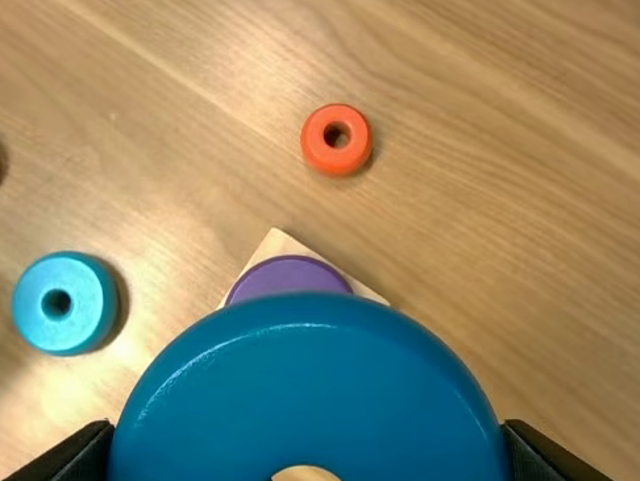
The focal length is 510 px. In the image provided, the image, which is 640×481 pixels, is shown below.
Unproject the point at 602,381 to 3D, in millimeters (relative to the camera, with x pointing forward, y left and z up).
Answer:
(312, -173, -87)

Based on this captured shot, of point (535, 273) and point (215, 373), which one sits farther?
point (535, 273)

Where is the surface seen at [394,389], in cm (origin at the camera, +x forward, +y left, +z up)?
(7.4, -1.1, -2.2)

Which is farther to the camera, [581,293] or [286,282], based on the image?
[581,293]

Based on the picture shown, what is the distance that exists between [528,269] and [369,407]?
27.5 centimetres

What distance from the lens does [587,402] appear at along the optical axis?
311mm

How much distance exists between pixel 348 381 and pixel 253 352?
14 millimetres

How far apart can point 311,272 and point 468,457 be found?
20.7cm

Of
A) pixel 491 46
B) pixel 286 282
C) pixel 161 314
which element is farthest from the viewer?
pixel 491 46

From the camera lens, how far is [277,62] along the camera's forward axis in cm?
33.5

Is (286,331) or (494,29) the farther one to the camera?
(494,29)

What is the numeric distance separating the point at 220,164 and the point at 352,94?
9.5 cm

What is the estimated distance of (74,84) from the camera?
33.2 cm

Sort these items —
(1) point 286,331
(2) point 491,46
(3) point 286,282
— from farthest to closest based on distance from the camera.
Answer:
(2) point 491,46 > (3) point 286,282 > (1) point 286,331

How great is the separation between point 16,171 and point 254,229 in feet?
0.526

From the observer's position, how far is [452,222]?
32.3 cm

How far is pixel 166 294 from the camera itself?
0.317 metres

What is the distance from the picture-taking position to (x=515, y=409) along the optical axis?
31.0cm

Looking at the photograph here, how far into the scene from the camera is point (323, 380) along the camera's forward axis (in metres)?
0.073

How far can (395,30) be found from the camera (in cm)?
33.7

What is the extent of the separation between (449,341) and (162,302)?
0.180 m

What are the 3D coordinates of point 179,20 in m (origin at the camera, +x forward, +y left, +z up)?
(0.338, 0.092, 0.144)

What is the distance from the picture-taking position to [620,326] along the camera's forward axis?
316 mm
